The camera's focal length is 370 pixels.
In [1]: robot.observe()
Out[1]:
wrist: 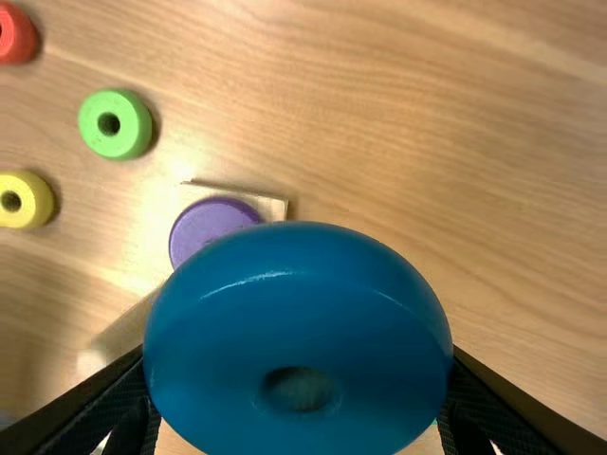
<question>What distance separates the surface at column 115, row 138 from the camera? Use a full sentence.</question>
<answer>The camera sees the surface at column 115, row 138 at a depth of 27.2 centimetres.</answer>
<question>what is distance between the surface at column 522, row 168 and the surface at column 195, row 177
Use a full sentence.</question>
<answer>The distance separating the surface at column 522, row 168 and the surface at column 195, row 177 is roughly 25.1 centimetres.</answer>
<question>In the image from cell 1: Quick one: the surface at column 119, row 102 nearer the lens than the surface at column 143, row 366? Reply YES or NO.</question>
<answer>NO.</answer>
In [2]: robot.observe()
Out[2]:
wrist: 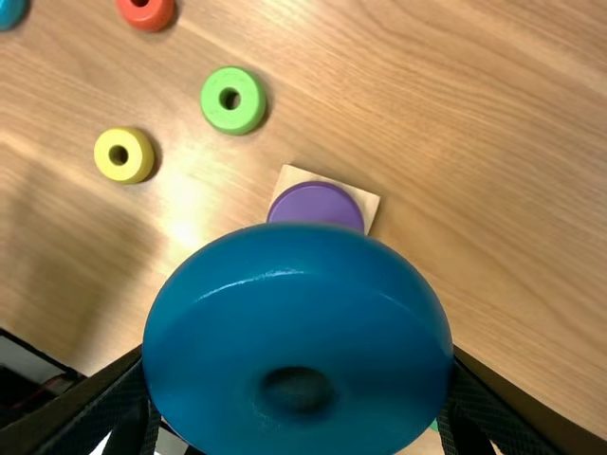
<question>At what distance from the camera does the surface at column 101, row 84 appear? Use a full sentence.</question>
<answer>Measured from the camera, the surface at column 101, row 84 is 31.7 centimetres away.</answer>
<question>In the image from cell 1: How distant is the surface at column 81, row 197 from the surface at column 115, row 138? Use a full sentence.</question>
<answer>Taking depth into account, the surface at column 115, row 138 and the surface at column 81, row 197 are 6.9 centimetres apart.</answer>
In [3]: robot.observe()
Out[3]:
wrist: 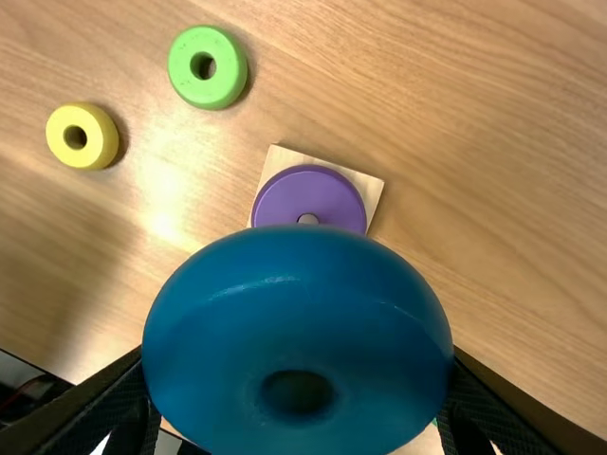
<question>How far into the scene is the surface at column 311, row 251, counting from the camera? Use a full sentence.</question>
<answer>The distance from the camera to the surface at column 311, row 251 is 6.8 centimetres.</answer>
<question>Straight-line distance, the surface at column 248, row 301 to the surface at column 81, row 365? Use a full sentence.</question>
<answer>In the real scene, the surface at column 248, row 301 and the surface at column 81, row 365 are separated by 34.5 centimetres, point to point.</answer>
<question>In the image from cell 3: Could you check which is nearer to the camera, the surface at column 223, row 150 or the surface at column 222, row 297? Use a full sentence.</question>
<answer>The surface at column 223, row 150 and the surface at column 222, row 297 differ in depth, and the closer of them is the surface at column 222, row 297.</answer>
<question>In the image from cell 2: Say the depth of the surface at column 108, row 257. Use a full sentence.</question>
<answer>The surface at column 108, row 257 sits 34.4 centimetres from the camera.</answer>
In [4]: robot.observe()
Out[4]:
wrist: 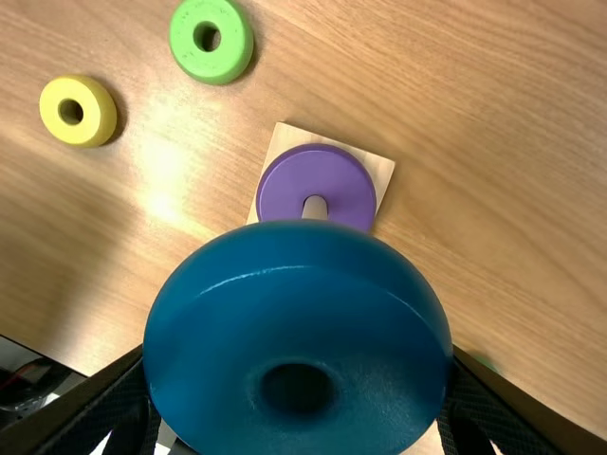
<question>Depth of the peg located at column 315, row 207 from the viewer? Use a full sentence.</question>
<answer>Seen from the camera, the peg located at column 315, row 207 lies at a depth of 20.9 centimetres.</answer>
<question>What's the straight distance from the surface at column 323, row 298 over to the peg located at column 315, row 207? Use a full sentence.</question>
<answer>In the real scene, the surface at column 323, row 298 and the peg located at column 315, row 207 are separated by 14.0 centimetres, point to point.</answer>
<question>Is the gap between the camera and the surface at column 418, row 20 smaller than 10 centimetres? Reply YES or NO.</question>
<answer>NO.</answer>
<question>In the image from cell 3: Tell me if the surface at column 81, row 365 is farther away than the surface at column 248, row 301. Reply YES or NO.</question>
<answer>YES.</answer>
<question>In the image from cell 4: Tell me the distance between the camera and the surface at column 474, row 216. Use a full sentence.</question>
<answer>The estimated depth of the surface at column 474, row 216 from the camera is 26.9 centimetres.</answer>
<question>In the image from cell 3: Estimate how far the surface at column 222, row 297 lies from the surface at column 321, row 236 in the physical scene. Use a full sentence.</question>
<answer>Going straight from the surface at column 321, row 236 to the surface at column 222, row 297 covers 2.2 centimetres.</answer>
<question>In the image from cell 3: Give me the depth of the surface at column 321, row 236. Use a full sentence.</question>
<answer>The surface at column 321, row 236 sits 7.2 centimetres from the camera.</answer>
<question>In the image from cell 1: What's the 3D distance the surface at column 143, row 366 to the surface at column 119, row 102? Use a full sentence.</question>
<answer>The direct distance between the surface at column 143, row 366 and the surface at column 119, row 102 works out to 24.6 centimetres.</answer>
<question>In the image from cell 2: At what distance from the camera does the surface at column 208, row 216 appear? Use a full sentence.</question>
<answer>The surface at column 208, row 216 appears at a camera distance of 32.9 centimetres.</answer>
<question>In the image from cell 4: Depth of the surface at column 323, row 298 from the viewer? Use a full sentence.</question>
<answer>Looking through the camera, the surface at column 323, row 298 is about 7.1 centimetres away.</answer>
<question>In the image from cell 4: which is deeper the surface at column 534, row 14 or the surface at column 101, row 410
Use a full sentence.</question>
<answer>Checking the surface at column 534, row 14 against the surface at column 101, row 410, the farther from the camera turns out to be the surface at column 534, row 14.</answer>
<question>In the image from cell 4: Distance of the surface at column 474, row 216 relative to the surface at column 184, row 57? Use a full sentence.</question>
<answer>The distance separating the surface at column 184, row 57 and the surface at column 474, row 216 is roughly 22.7 centimetres.</answer>
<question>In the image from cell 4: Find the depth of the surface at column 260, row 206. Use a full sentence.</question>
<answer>The surface at column 260, row 206 lies at roughly 24.1 centimetres from the camera.</answer>
